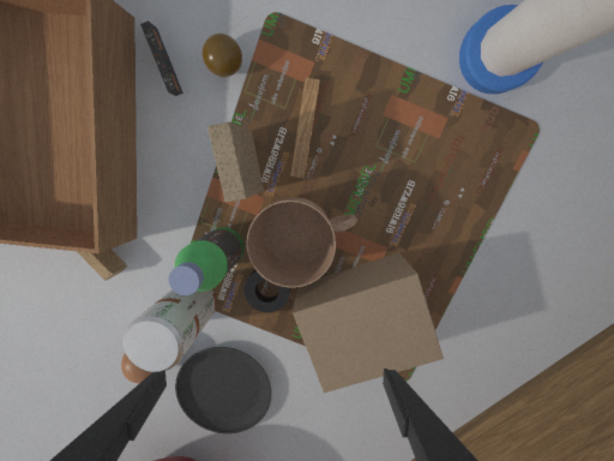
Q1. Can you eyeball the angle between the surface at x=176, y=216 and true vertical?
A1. about 90 deg

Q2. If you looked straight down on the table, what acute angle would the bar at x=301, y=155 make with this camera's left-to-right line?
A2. about 81 deg

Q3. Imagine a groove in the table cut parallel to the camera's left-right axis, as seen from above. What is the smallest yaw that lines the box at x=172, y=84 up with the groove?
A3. about 70 deg

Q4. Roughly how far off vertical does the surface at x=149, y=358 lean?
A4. about 90 deg

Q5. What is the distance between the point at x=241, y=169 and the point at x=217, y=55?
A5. about 13.9 cm

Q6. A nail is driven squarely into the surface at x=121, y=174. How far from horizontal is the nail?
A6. about 0 deg

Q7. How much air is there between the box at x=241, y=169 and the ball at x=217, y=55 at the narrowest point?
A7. about 6.4 cm

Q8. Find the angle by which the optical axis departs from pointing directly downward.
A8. about 12 deg

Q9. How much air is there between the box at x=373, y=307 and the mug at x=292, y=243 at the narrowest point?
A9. about 2.3 cm

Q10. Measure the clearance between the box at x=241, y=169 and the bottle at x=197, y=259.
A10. about 5.3 cm

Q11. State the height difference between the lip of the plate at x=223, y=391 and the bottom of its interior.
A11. about 1.1 cm

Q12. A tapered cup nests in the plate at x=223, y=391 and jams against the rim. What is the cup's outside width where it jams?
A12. about 13.6 cm

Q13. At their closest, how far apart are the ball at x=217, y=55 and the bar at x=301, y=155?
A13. about 7.6 cm

